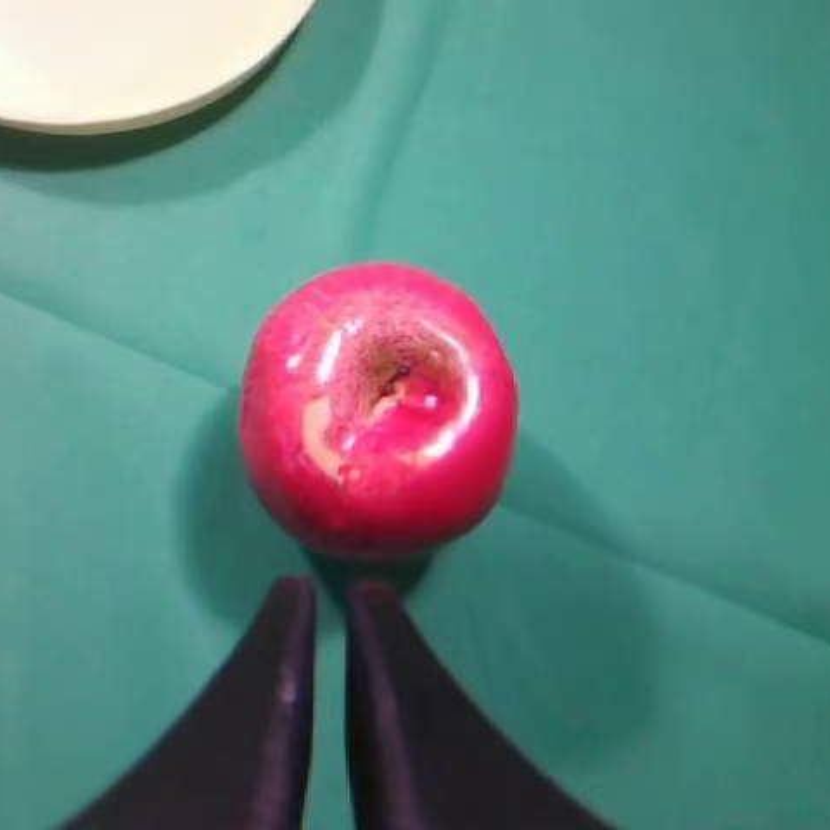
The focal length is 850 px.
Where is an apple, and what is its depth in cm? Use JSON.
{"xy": [379, 407], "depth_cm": 21.0}
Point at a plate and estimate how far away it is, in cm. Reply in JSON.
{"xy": [28, 64], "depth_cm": 30.3}
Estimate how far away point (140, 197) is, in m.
0.29
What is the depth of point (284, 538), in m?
0.26
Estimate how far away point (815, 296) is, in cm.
29.1
